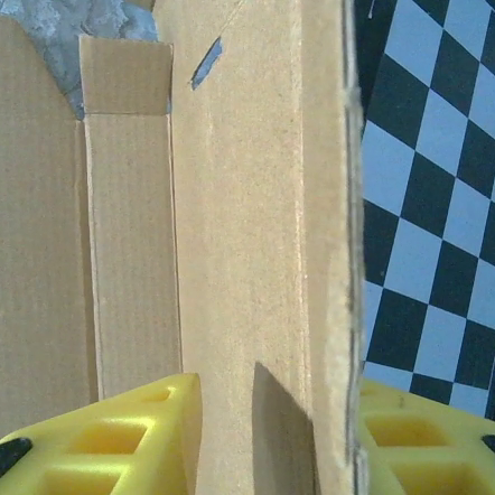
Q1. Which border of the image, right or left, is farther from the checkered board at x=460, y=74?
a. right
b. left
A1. b

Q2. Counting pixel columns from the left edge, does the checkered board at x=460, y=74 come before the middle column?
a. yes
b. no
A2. b

